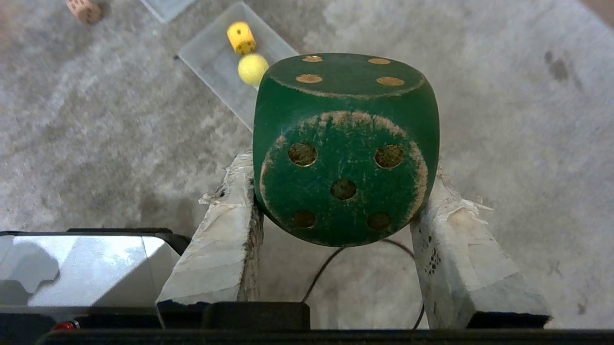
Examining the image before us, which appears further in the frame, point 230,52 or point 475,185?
point 230,52

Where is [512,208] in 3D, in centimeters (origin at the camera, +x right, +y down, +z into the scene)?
(44.1, 7.1, 64.2)

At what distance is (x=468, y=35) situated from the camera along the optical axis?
702 millimetres

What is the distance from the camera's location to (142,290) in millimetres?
399

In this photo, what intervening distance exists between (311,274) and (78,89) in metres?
0.697

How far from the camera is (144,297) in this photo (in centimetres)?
39.8

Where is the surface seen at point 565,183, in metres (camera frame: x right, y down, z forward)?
(0.565, 0.018, 0.649)

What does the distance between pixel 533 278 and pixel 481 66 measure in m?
0.473

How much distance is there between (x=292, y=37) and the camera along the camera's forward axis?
2.368ft

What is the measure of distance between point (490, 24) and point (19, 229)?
1172 mm

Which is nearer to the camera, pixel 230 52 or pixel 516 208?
pixel 516 208

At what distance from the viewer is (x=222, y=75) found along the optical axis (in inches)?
28.05

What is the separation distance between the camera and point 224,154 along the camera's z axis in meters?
0.683

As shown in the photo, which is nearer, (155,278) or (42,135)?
(155,278)

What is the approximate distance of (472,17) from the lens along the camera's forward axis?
0.711 m

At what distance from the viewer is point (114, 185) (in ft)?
2.245

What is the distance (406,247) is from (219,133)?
0.474 m

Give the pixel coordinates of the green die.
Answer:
(343,144)
